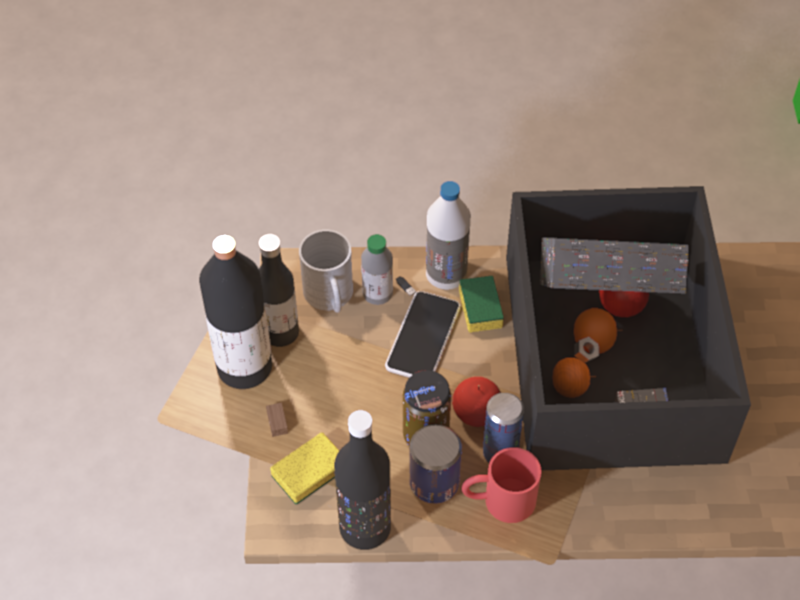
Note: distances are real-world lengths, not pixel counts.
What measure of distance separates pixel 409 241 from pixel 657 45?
90.7cm

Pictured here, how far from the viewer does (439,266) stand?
2.249 meters

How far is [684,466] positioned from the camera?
210.4 cm

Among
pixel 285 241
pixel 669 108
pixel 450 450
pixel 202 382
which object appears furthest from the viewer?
pixel 669 108

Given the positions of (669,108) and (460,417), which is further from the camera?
(669,108)

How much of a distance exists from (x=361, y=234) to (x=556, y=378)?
1.209 m

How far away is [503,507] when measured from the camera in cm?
201.5

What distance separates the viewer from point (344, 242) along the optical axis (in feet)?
7.318

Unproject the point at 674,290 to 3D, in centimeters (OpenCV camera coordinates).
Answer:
(41.6, -1.4, 213.3)

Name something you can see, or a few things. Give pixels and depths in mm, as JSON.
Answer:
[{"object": "phone", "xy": [423, 334], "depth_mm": 2232}, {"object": "mug", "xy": [326, 282], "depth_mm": 2209}]

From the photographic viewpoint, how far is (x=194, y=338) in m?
3.102

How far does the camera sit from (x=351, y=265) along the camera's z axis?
7.326ft

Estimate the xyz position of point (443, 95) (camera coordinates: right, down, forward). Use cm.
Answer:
(10.9, -51.3, 352.8)

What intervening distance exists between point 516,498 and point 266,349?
0.449 m

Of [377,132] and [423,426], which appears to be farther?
[377,132]

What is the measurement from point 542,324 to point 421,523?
0.401 meters

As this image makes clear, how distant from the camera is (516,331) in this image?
2202mm

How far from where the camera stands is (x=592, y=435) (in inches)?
79.50
